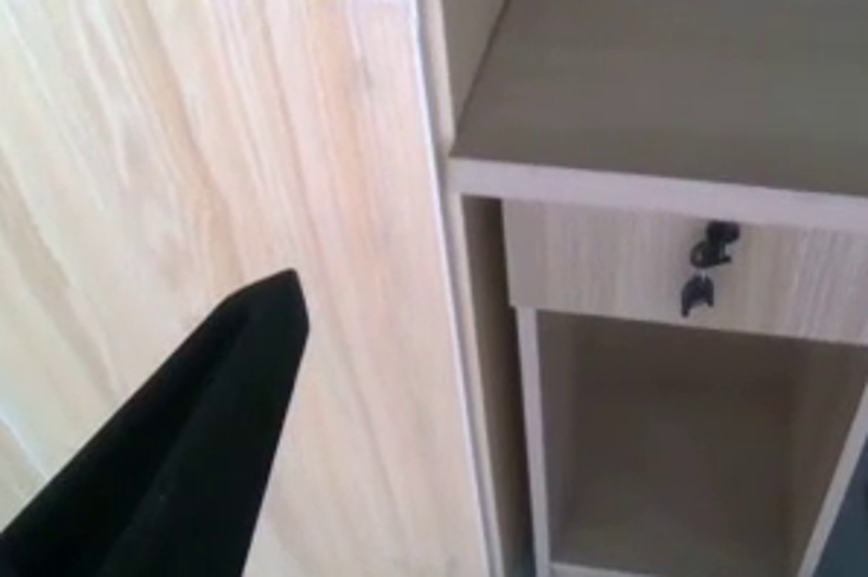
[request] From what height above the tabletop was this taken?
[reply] 16 inches
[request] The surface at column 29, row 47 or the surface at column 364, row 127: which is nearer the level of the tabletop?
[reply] the surface at column 364, row 127
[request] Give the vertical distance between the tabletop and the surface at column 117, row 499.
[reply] 12 inches
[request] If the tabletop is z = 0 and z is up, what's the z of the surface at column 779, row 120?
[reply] 0 inches
